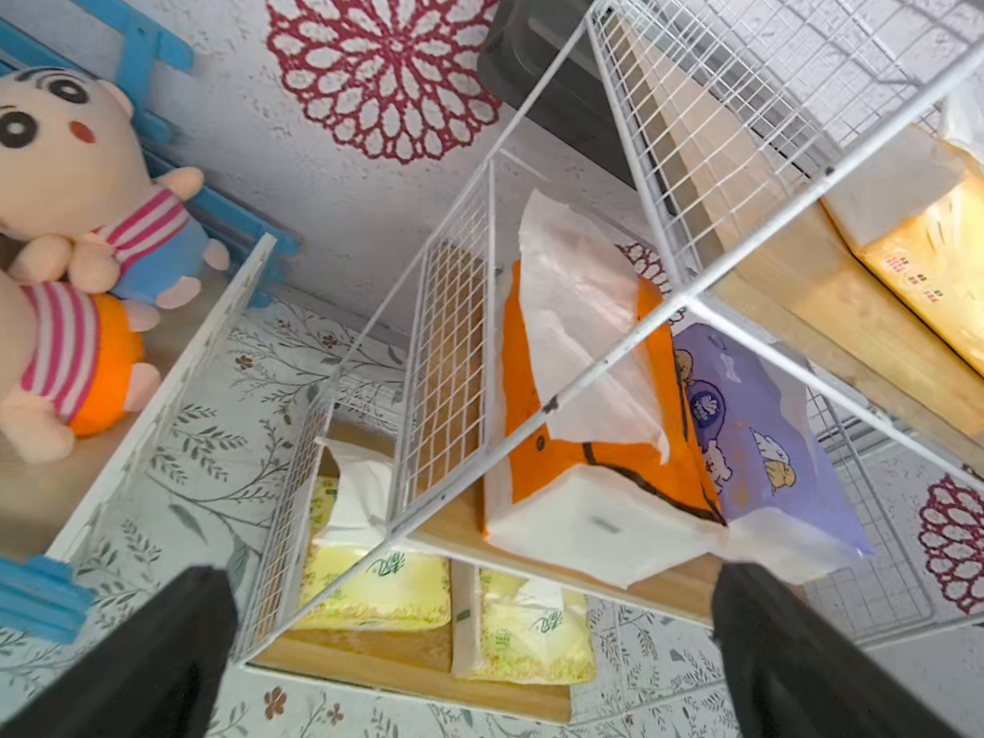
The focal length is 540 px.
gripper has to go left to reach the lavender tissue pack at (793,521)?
No.

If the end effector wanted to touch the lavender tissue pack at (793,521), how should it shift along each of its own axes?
17.0 cm to the right, 15.4 cm down, 14.9 cm forward.

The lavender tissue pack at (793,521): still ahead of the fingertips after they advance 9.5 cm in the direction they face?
Yes.

